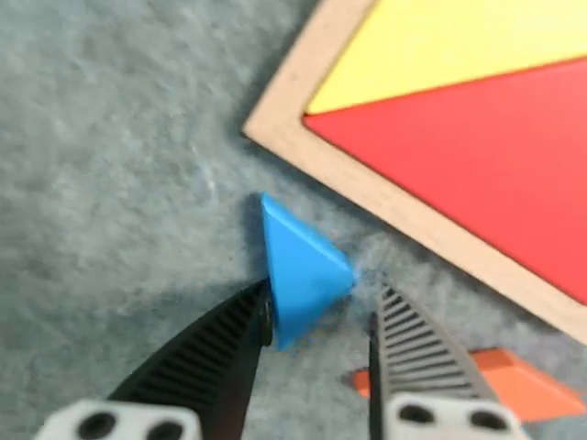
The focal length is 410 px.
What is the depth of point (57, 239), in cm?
11.0
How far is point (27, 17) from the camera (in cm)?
8.6
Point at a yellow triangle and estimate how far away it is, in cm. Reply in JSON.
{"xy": [415, 45], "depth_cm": 7.9}
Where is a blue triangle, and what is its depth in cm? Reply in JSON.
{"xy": [310, 272], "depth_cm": 10.7}
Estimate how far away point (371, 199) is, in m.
0.095
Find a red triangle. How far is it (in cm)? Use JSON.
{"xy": [490, 150], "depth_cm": 8.9}
